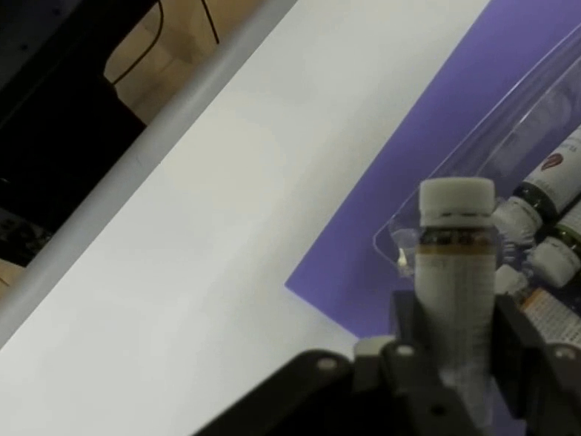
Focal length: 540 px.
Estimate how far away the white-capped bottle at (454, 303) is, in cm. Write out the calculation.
Real size ~ 2.1 cm
Opposite edges: (419, 302), (493, 305)
Apparent size = sqrt((493 - 419)**2 + (305 - 302)**2) = 74 px
Depth = focal length * real size / apparent size = 540 * 2.1 / 74 = 15.3 cm
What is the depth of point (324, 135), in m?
0.323
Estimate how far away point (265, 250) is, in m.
0.308
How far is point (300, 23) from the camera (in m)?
0.349
